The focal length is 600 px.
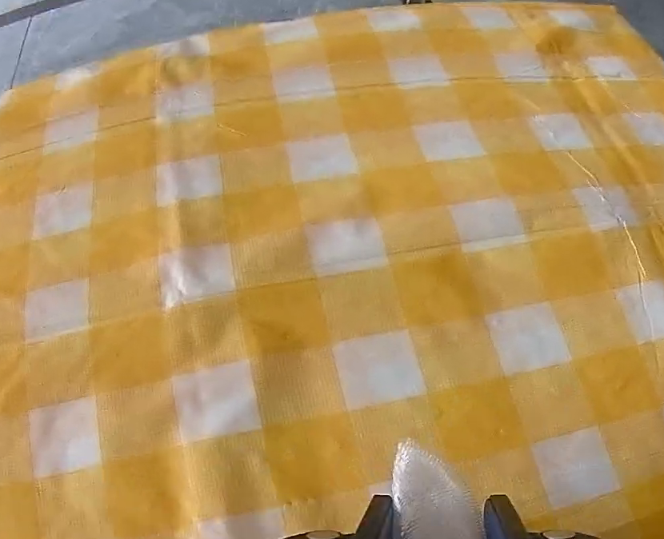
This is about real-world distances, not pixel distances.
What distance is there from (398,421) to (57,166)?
0.20 metres

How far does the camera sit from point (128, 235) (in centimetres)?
24.6

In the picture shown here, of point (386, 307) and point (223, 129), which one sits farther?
point (223, 129)

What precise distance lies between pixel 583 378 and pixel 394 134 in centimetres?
14.2

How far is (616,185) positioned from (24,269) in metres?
0.28

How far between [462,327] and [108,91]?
22.3 cm

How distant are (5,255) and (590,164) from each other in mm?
279

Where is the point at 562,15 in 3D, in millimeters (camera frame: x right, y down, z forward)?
(142, -174, 351)

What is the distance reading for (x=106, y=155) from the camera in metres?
0.27

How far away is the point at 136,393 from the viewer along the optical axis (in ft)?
0.69

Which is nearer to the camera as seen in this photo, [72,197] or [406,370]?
[406,370]

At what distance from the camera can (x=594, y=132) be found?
11.34 inches

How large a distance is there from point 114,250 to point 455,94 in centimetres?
18.2

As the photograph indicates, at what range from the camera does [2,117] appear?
293mm

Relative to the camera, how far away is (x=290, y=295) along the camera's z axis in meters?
0.23

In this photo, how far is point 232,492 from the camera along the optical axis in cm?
19.1

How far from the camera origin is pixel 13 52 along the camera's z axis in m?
1.01

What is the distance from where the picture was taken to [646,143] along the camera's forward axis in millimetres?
287

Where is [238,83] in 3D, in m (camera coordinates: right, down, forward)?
(-0.051, -0.097, 0.299)

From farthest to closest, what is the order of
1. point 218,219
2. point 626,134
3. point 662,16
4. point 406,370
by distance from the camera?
point 662,16
point 626,134
point 218,219
point 406,370

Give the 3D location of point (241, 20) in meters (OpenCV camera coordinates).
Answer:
(-0.180, -0.457, 1.023)

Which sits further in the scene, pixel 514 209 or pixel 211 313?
pixel 514 209

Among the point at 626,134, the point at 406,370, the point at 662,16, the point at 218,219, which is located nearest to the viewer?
the point at 406,370
